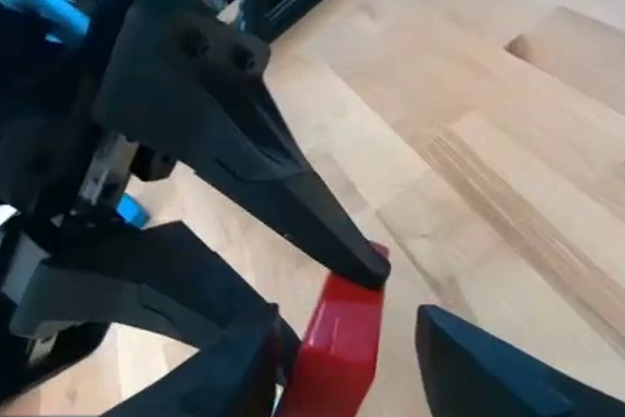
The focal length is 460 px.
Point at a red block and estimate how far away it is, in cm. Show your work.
Position in the image: (324, 394)
Endpoints: (298, 361), (368, 388)
Size in pixels = √((368 − 298)² + (388 − 361)²) = 75 px
Physical size ≈ 1.5 cm
Distance from the camera = focal length × physical size / size in pixels = 460 × 1.5 / 75 = 9.2 cm
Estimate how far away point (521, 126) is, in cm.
28.2
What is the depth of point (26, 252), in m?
0.125
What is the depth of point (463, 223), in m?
0.269
